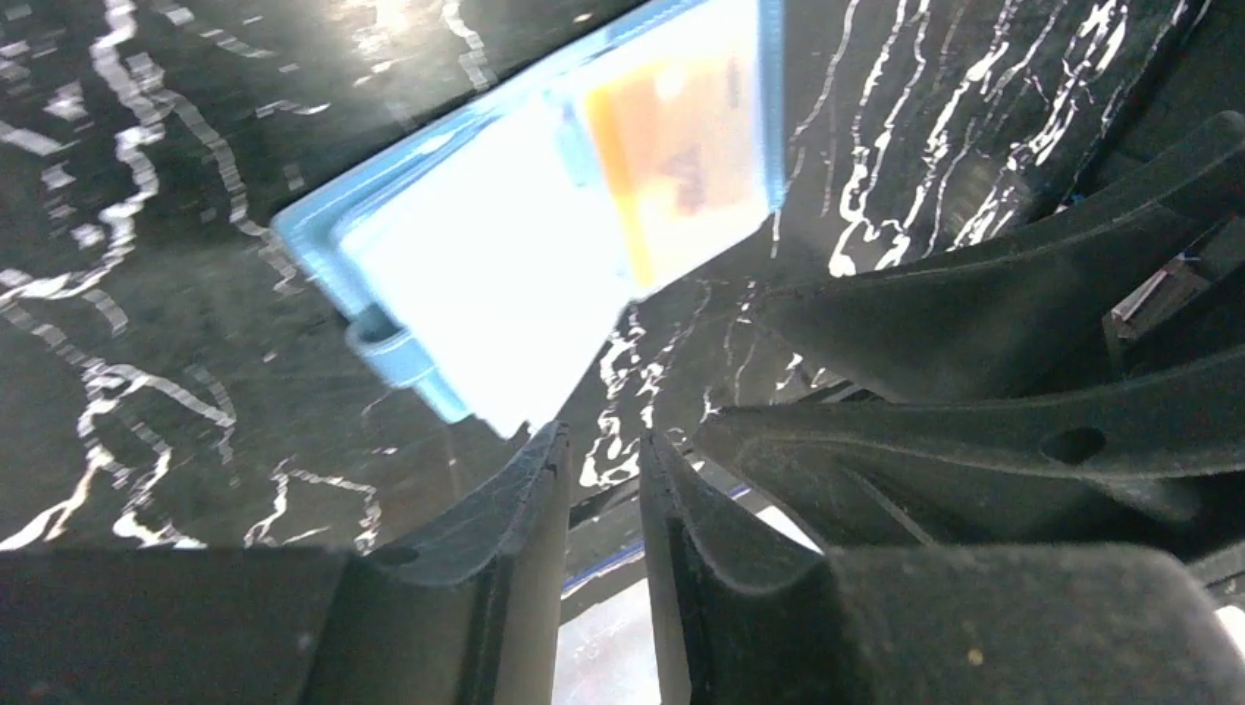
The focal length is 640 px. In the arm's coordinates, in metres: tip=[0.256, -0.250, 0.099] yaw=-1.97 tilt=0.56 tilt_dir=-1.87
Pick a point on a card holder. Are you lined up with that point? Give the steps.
Card holder: at (593, 176)
Where the gripper would land: (480, 274)
Offset right in the image ~ 0.042 m
Offset up in the image ~ 0.018 m
Image right, in the arm's axes = (cos(yaw), sin(yaw)) = (cos(-1.97), sin(-1.97)) = (-0.389, -0.921)
Image up, in the arm's axes = (-sin(yaw), cos(yaw)) = (0.921, -0.389)
Move = offset right * image right + offset up * image up = 0.042 * (-0.389, -0.921) + 0.018 * (0.921, -0.389) = (0.000, -0.046) m
Target = tip + move = (0.256, -0.250) + (0.000, -0.046) = (0.256, -0.296) m
Distance to move = sqrt(0.000**2 + (-0.046)**2) = 0.046 m
Lined up (within 0.02 m)? 0.046 >= 0.02, so no
